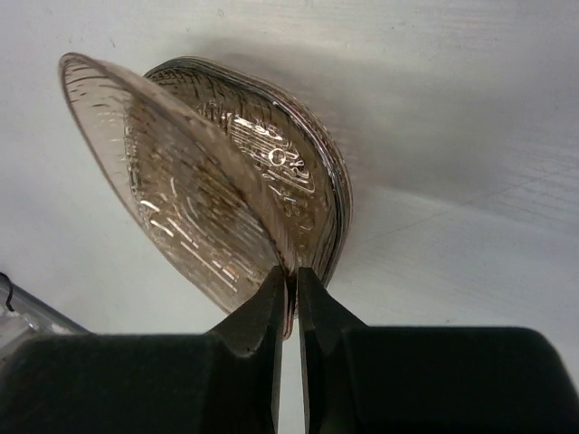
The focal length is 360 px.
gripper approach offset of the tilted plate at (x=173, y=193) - 4.5 cm.
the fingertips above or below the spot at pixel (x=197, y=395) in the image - Above.
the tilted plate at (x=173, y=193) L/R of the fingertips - Left.
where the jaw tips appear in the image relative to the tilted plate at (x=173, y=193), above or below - Below.
